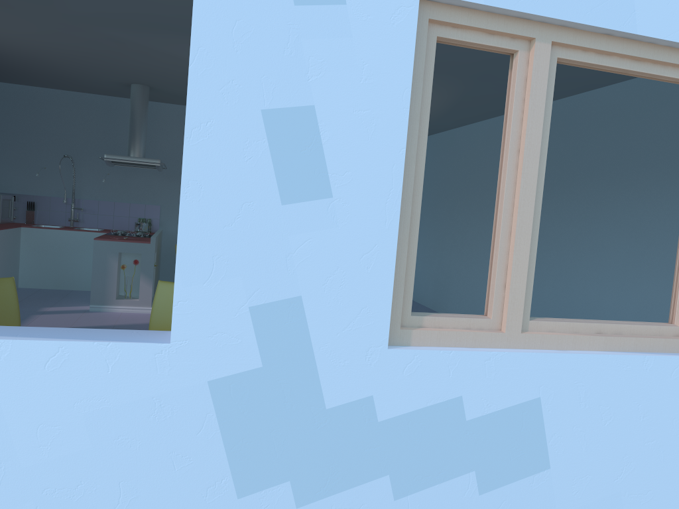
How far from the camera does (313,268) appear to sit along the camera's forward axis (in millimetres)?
2034

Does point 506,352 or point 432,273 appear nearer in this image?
point 506,352

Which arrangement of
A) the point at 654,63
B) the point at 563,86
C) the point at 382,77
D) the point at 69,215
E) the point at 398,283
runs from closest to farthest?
the point at 382,77 < the point at 398,283 < the point at 654,63 < the point at 563,86 < the point at 69,215

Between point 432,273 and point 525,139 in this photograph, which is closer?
point 525,139

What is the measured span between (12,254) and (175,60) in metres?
3.14

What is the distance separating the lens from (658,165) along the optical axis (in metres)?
4.36

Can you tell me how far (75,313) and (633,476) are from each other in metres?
5.12

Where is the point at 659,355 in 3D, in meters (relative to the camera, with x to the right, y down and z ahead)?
(1.33, 0.42, 2.44)

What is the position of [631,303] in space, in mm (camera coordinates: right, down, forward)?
(2156, 360, 4340)

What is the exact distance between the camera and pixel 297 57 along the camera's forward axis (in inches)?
77.2

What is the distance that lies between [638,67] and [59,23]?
4.21 m

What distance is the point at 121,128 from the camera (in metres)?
7.79

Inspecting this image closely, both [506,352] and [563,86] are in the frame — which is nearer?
[506,352]

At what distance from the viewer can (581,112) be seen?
5.37m

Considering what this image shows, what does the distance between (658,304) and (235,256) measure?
336cm

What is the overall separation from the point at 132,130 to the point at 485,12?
5.51 meters

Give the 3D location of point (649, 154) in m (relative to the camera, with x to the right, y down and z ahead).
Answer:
(2.36, -0.76, 4.47)

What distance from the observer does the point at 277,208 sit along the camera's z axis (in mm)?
1985

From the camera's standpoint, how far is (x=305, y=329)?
2044mm

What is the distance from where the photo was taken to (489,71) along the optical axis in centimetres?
497

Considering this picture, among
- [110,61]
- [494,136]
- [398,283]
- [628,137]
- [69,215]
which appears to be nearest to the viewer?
[398,283]

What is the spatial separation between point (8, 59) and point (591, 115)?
577cm

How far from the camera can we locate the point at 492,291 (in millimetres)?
2320
